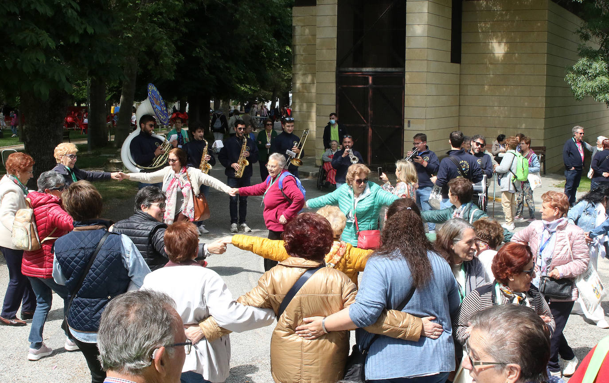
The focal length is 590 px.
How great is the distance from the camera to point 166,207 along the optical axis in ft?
25.3

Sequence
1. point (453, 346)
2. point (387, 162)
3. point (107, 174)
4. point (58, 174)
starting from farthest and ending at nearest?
point (387, 162), point (107, 174), point (58, 174), point (453, 346)

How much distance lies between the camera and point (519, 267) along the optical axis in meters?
3.71

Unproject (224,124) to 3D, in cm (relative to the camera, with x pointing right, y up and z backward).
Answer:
(-309, 257, -2252)

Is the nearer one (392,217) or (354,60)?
(392,217)

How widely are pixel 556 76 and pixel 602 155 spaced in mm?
8752

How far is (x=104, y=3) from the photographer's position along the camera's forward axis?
1011 cm

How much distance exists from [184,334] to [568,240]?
3.68 meters

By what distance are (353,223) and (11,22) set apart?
6.00 m

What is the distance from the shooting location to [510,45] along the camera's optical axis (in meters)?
17.6

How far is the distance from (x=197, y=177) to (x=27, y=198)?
2489mm

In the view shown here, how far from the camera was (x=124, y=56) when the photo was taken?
14.2 metres

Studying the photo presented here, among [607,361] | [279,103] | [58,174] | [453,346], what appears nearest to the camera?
[607,361]

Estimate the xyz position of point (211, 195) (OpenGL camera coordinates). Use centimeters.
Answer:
(-215, -9, -1359)

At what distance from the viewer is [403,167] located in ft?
25.0

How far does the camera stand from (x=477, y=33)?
17.9 meters

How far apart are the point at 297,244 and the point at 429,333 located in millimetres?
904

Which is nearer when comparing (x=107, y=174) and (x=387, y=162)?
(x=107, y=174)

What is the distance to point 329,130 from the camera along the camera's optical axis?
15289mm

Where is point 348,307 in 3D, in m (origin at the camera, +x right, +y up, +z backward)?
(0.25, -0.65, -3.31)

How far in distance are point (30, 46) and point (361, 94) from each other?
992 cm

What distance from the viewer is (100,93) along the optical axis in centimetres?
2306

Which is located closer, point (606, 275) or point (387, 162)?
point (606, 275)
